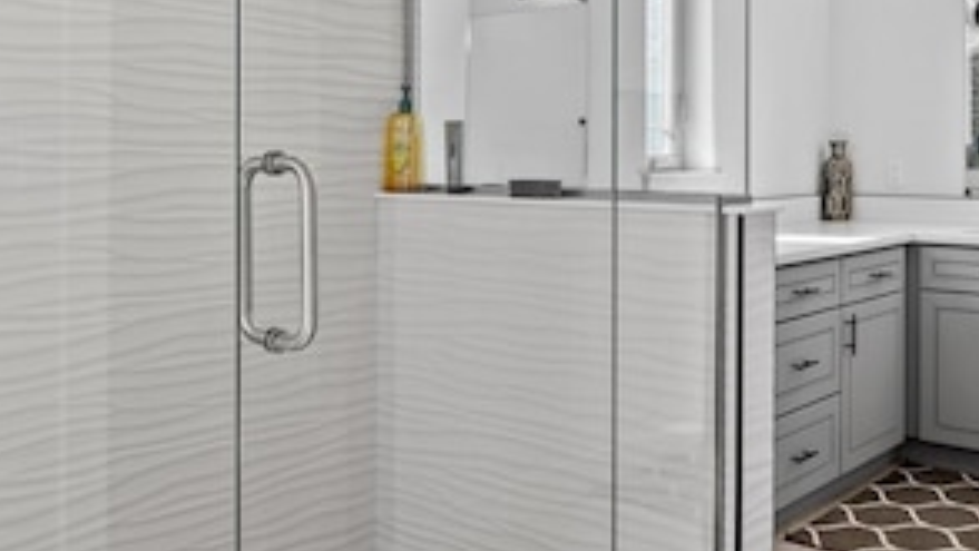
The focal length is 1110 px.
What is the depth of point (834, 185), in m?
4.910
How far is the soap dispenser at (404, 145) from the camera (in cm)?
193.3
